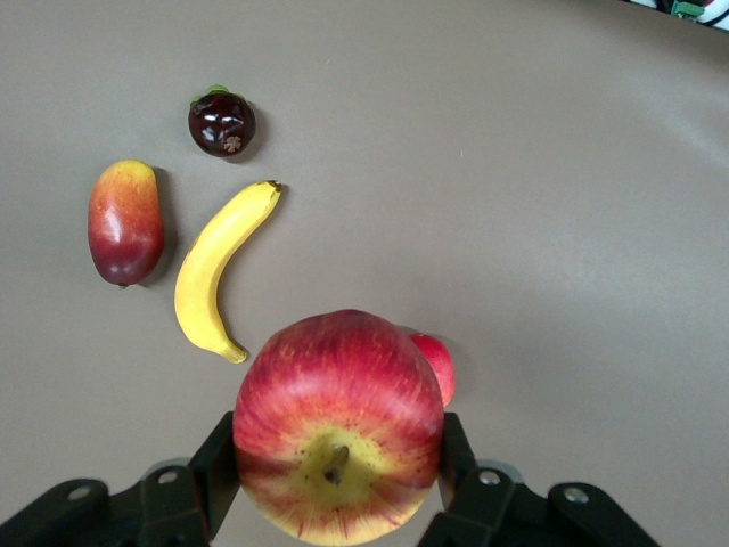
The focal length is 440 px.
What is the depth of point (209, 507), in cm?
11.9
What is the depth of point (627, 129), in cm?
44.2
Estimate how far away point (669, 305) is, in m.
0.464
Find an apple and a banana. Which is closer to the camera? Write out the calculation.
Apple: at (337, 415), depth ≈ 12.9 cm
Banana: at (244, 213), depth ≈ 42.2 cm
Depths: 12.9 < 42.2
Answer: apple
